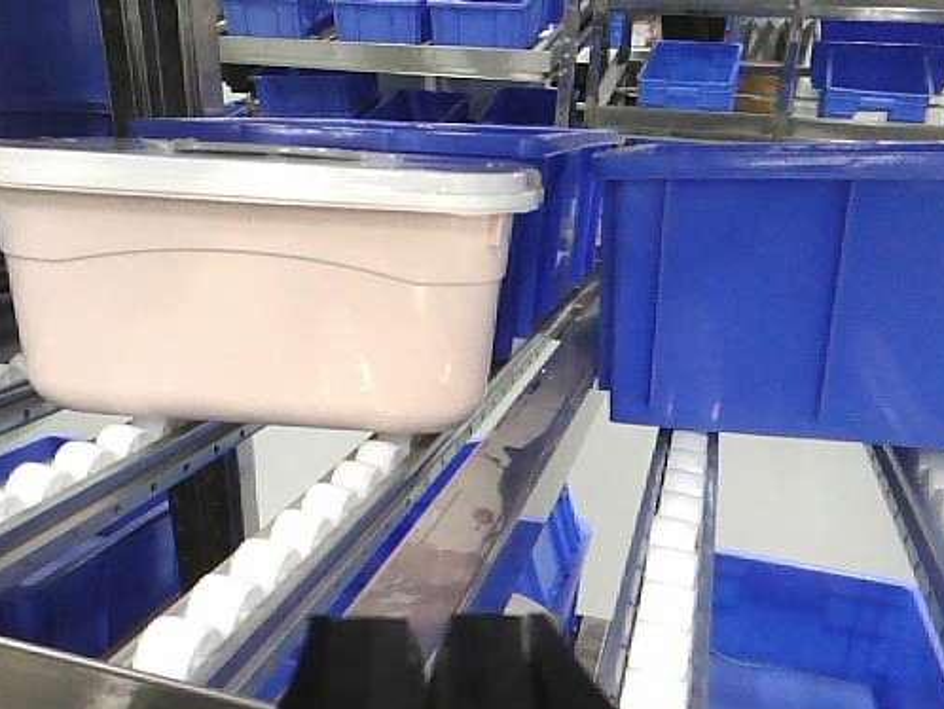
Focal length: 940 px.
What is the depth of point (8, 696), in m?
0.300
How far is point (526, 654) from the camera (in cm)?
10.9
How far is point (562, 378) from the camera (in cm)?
61.2
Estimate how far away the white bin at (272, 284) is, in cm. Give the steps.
True size ~ 27.0 cm
Opposite edges: (9, 267), (497, 299)
Size in pixels = sqrt((497 - 9)**2 + (299 - 267)**2) = 489 px
Distance from the camera = focal length * true size / size in pixels = 940 * 27.0 / 489 = 51.9 cm
